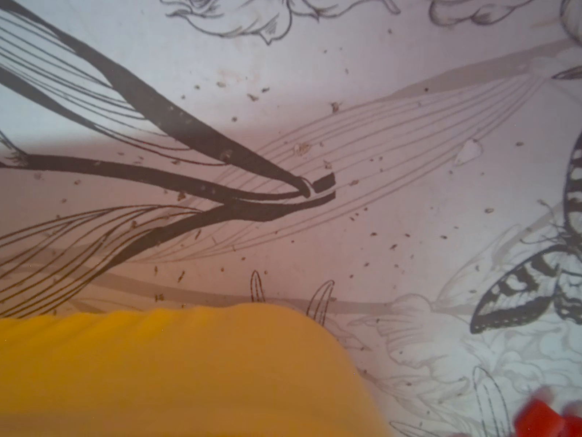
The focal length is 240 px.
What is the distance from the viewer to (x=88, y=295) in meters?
0.097

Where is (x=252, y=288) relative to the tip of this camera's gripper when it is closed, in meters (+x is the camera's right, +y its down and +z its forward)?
(-0.009, -0.022, 0.005)

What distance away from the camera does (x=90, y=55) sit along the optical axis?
0.281ft

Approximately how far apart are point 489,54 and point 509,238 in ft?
0.214

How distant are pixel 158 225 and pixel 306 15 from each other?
93 mm

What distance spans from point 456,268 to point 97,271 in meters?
0.146

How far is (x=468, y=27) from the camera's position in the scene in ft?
0.306

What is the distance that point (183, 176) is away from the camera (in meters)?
0.093

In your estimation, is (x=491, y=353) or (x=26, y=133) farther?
(x=491, y=353)

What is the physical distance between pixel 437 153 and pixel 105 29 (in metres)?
0.133

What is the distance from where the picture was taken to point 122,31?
0.085 metres

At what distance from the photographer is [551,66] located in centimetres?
9.7

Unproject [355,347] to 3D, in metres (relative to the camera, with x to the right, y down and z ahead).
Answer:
(0.027, 0.050, 0.106)

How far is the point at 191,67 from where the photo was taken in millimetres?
89

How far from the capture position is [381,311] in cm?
10.5

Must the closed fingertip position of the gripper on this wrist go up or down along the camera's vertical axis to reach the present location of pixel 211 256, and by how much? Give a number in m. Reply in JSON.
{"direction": "up", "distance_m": 0.034}

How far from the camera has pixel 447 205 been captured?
3.97 inches

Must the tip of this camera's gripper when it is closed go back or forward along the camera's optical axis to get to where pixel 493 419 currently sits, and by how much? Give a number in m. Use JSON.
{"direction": "forward", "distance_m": 0.018}

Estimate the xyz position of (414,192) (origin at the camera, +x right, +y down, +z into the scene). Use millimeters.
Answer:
(47, -9, 100)

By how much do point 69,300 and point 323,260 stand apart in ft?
0.353

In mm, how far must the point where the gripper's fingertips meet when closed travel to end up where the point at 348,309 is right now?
35

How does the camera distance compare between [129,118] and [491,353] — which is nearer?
[129,118]

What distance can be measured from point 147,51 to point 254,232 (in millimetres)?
75

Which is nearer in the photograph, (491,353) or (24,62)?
(24,62)

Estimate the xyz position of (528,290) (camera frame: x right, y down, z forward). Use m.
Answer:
(0.095, 0.027, 0.107)
